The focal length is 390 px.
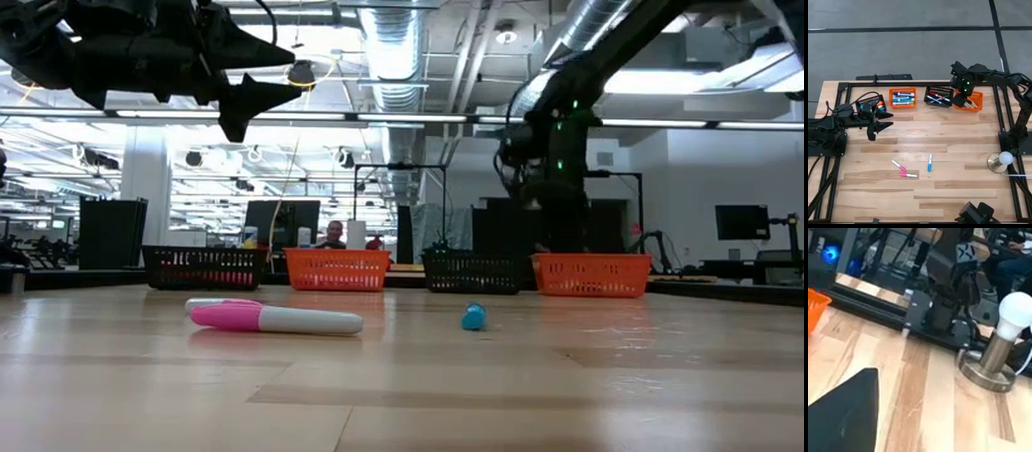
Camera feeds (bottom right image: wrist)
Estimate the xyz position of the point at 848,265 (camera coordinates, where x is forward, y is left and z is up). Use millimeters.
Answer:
(2147, 393, 415)

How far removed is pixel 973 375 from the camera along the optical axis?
24.96 inches

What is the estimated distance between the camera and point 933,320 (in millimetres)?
702

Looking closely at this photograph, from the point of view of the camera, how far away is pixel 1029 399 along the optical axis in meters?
0.647

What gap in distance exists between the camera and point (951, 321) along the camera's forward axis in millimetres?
717

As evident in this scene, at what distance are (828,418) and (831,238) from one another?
2.596 m

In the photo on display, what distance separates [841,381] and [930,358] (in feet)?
0.618

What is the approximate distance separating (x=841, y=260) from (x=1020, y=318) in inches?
64.70

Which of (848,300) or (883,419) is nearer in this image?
(883,419)

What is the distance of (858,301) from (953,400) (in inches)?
11.48

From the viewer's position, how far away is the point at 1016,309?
0.605m

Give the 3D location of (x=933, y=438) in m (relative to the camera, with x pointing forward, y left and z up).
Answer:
(0.474, -0.016, -0.116)

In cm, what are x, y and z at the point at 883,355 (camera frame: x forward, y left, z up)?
(60.9, 5.6, -2.4)

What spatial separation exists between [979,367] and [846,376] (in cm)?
23.1

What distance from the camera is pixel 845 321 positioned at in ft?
2.182

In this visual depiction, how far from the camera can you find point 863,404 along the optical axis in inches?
3.39

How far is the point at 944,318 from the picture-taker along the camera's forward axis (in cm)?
69.2

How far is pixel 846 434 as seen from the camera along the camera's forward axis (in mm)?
75

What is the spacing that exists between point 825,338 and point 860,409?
525 millimetres
